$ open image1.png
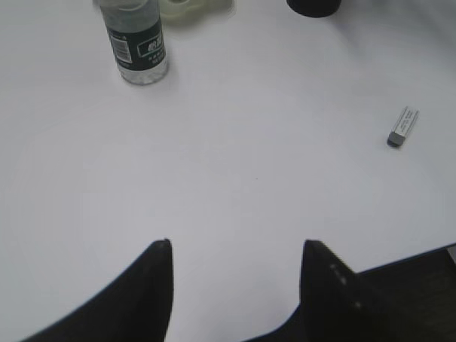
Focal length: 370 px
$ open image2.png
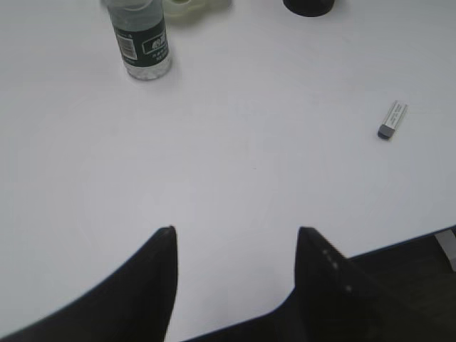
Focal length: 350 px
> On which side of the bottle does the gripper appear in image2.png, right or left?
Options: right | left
right
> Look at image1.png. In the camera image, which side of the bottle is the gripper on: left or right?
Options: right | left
right
